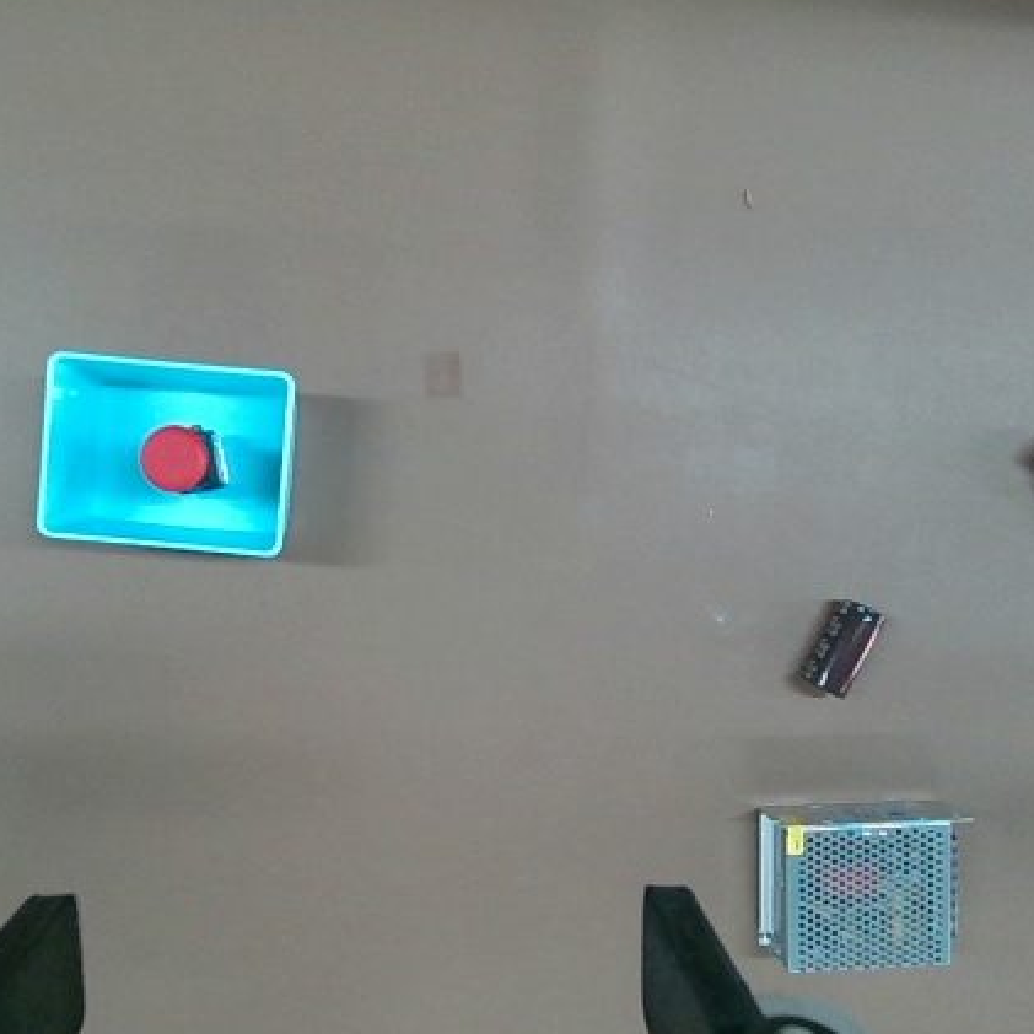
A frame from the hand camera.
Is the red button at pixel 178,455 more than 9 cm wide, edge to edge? no
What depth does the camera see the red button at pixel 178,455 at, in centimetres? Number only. 54.6
